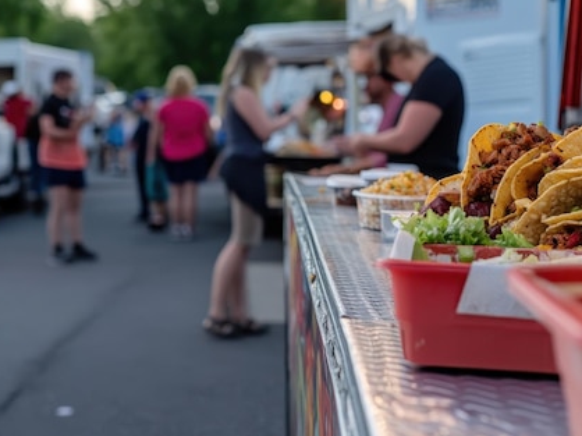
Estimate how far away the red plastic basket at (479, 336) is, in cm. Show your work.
Opposite edges: (381, 262), (556, 371)
Actual size ~ 29.3 cm
Size in the image = sqrt((556 - 381)**2 + (371 - 262)**2) = 206 px
Focal length ~ 1010 px
Depth = focal length * actual size / size in the image = 1010 * 29.3 / 206 = 143.7 cm
